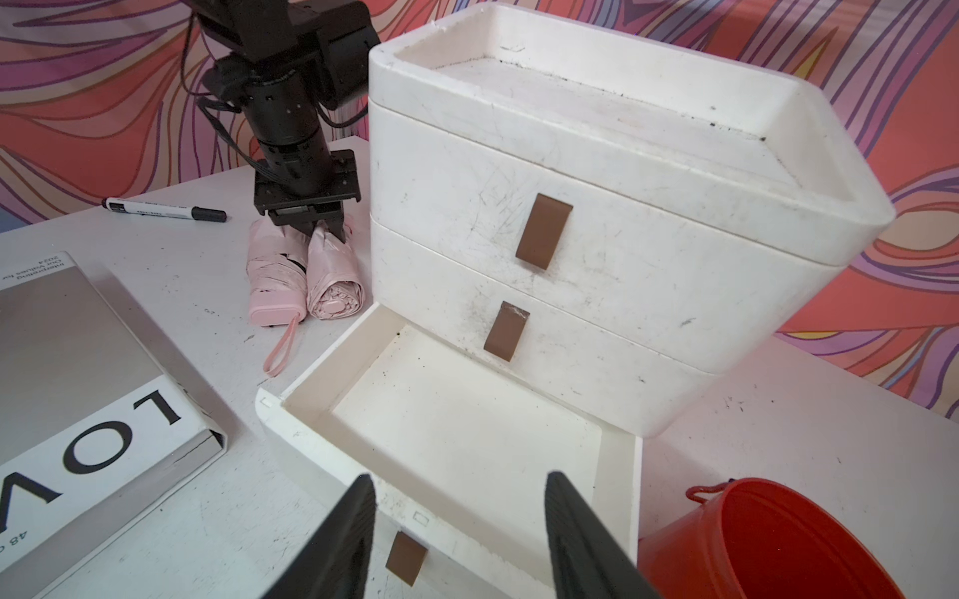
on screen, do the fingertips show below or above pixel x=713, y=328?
Below
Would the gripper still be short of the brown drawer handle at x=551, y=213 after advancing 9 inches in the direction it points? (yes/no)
No
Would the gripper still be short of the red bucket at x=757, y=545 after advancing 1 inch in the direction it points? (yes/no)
Yes
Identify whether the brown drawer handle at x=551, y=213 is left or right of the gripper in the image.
Right
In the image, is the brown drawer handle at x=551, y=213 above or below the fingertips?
Above
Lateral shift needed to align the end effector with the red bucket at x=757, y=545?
Right 19.7 centimeters
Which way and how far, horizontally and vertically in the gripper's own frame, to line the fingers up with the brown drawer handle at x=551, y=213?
Right 4.8 centimeters, then up 4.4 centimeters
